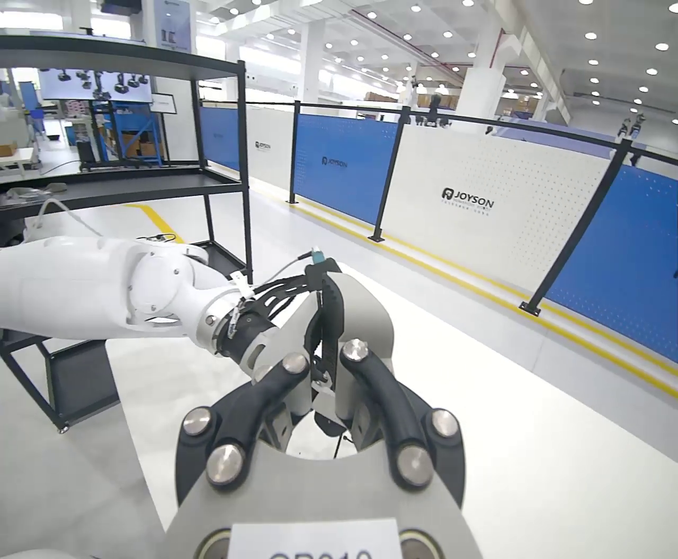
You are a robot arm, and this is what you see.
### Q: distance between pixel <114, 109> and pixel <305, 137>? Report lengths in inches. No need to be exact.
about 78 inches

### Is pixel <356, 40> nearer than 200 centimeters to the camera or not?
no

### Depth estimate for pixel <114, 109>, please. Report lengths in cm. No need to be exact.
about 243 centimeters

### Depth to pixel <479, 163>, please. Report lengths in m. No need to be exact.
about 1.61 meters

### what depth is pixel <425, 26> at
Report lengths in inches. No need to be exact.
about 147 inches

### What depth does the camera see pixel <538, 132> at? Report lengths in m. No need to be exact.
about 1.40 meters

